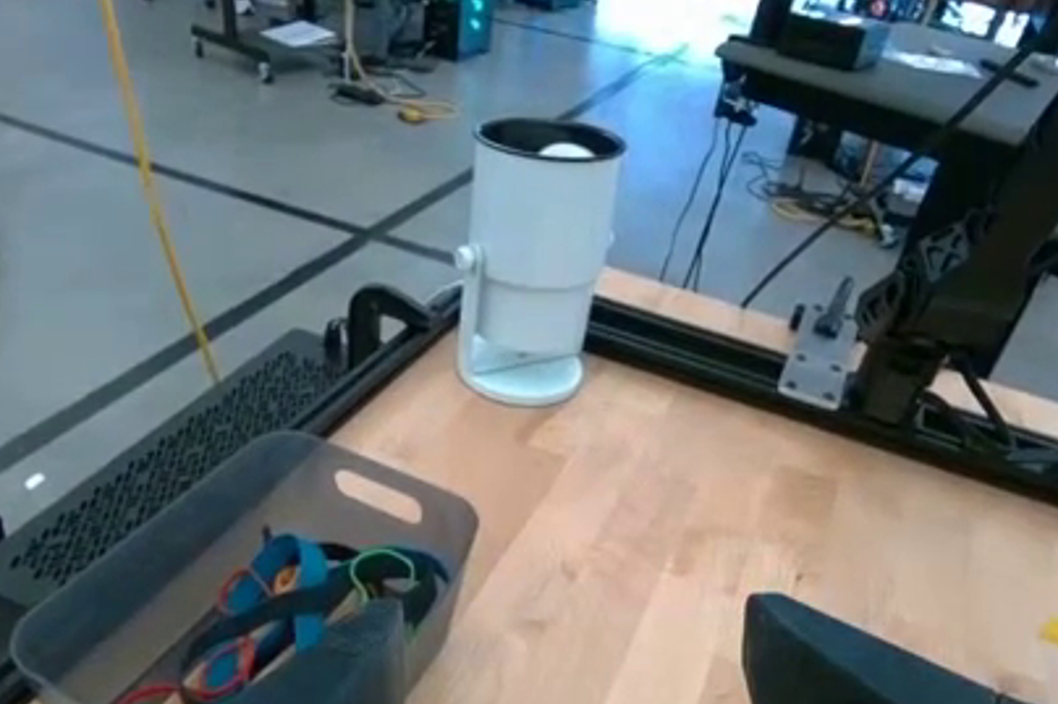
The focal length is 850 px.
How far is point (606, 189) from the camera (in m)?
0.580
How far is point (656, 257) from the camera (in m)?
3.048
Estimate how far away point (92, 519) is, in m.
0.898
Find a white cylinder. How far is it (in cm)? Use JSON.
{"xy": [546, 163], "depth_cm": 55.2}
